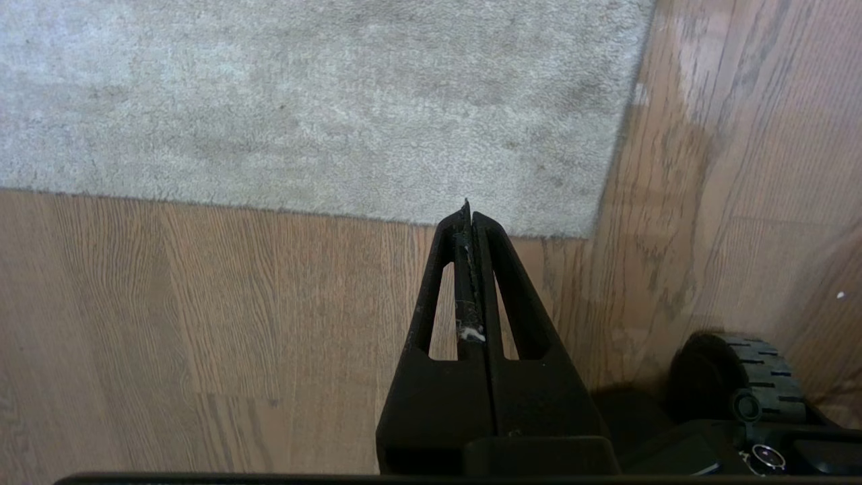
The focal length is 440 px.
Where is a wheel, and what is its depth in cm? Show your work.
Location: (725, 362)
Endpoints: (669, 376), (793, 378)
Size in the image = √((793 − 669)² + (378 − 376)²) = 124 px
Actual size ≈ 13.5 cm
Distance from the camera = focal length × actual size ÷ size in the image = 440 × 13.5 ÷ 124 = 47.9 cm
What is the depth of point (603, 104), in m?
0.42
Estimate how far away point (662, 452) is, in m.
0.36
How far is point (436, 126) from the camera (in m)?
0.44
